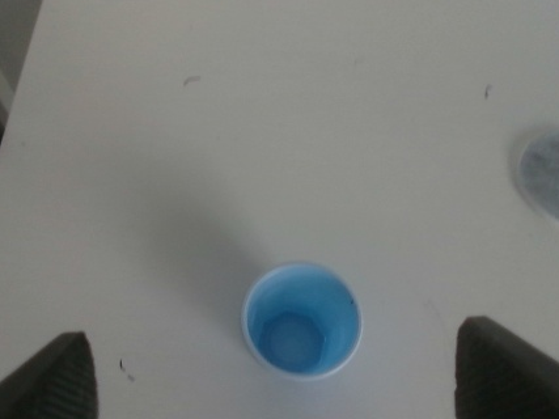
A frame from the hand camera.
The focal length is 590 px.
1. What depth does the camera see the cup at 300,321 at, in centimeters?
41.8 centimeters.
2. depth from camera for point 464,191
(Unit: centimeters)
48.0 centimeters.
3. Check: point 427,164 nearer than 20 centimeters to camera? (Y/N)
N.
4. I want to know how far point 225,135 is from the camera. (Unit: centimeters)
49.3 centimeters.
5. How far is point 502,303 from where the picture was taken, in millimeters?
442 millimeters.
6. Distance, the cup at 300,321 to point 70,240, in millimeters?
184 millimeters.
